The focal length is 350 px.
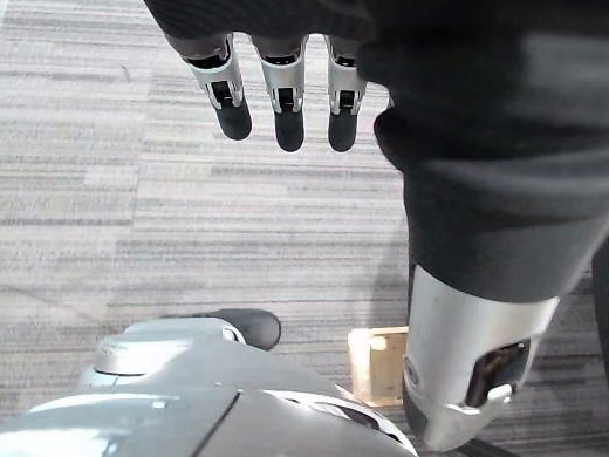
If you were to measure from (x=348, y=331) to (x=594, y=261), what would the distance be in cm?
36.3

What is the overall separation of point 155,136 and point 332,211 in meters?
0.345

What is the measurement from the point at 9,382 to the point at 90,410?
1.801ft

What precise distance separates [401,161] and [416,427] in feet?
0.274

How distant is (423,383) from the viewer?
92mm

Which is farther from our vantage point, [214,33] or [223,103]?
[223,103]

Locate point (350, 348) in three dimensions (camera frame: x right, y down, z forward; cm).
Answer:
(7.4, 18.9, 55.1)

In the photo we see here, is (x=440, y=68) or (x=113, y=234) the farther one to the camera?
(x=113, y=234)

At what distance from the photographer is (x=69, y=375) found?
1.740 feet

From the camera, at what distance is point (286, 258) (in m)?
0.600

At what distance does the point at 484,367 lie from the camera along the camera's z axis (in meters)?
0.079

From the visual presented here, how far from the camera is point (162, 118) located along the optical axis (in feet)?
2.200

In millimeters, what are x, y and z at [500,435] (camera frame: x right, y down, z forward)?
(306, 322, 531)

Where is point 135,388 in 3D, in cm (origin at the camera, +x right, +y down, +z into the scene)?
(-7.1, 6.7, 15.4)

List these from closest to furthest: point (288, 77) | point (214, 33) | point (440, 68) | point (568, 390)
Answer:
1. point (440, 68)
2. point (214, 33)
3. point (288, 77)
4. point (568, 390)

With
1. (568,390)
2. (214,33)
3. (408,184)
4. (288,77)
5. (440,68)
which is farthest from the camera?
(568,390)

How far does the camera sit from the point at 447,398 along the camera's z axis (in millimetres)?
88

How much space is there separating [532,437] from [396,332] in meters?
0.268

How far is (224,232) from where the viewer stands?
61.0 centimetres

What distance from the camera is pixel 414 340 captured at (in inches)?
3.53

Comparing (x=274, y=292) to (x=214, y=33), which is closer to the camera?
(x=214, y=33)

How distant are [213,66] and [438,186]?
0.107m

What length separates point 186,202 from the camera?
2.046 feet
